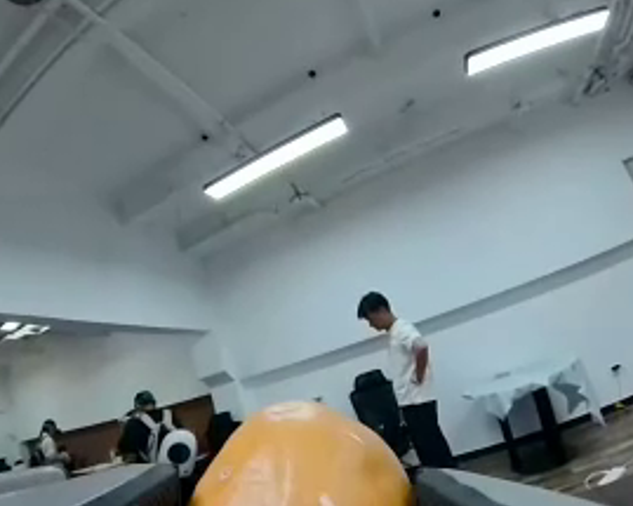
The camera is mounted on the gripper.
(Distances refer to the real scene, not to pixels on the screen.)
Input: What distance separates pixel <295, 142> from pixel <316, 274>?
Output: roughly 1846 millimeters
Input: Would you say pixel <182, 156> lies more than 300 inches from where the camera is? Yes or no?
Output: no
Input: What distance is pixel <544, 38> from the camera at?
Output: roughly 2266 millimeters
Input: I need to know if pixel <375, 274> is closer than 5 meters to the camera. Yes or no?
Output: yes
